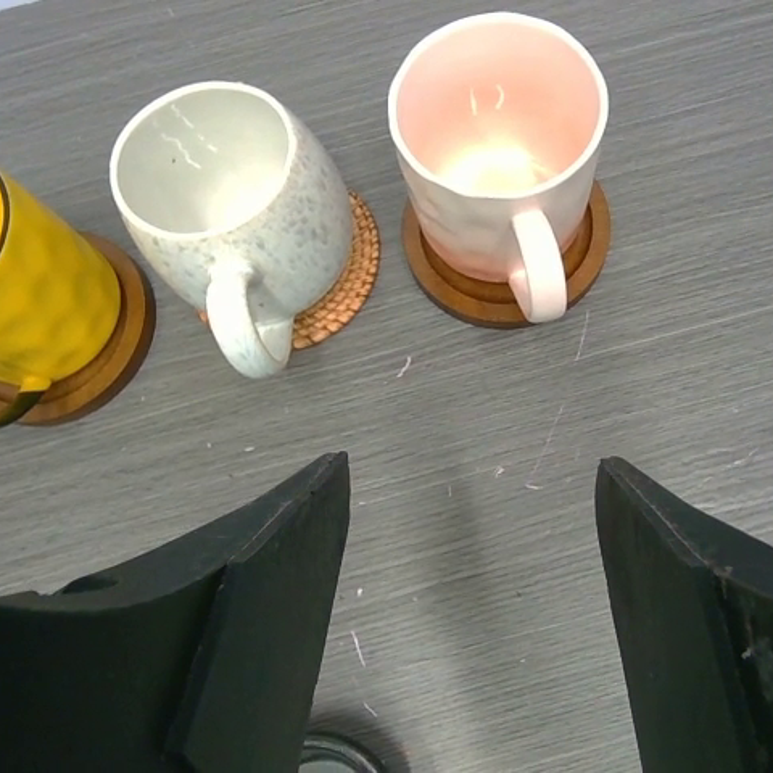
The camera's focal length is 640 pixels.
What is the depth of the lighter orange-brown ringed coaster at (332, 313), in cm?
35.4
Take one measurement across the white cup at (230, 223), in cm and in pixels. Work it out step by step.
Real size ≈ 8.7 cm
Edges: (163, 278), (322, 149)
Apparent size = √((322 - 163)² + (278 - 149)²) = 205 px
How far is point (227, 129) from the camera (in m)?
0.28
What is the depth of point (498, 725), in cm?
27.7
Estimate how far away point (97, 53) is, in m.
0.39
